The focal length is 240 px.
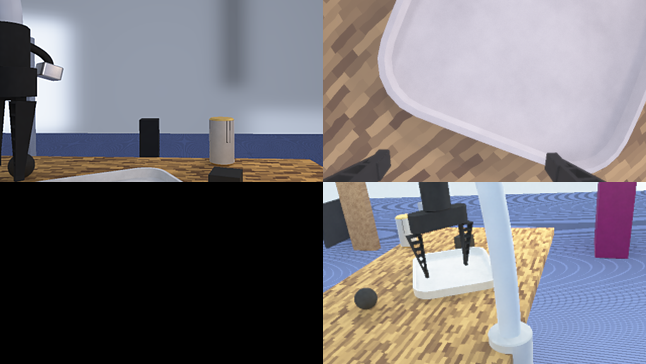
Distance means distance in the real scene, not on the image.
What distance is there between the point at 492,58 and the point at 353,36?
134 millimetres

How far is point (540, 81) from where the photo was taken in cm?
22.1

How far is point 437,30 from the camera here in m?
0.209

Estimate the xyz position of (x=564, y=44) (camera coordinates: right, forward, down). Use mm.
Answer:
(74, 218, -44)

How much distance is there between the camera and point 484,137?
203 mm

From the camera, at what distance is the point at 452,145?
22.7cm

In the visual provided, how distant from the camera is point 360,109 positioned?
0.709 ft

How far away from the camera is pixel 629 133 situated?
0.213 metres

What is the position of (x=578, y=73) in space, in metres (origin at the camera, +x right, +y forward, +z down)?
(0.089, 0.222, -0.018)

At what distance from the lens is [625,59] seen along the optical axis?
0.732 ft

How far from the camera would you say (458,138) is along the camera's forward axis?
226 mm

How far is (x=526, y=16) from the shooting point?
0.696 ft

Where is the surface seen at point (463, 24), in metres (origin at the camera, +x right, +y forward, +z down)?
(-0.018, 0.210, -0.059)
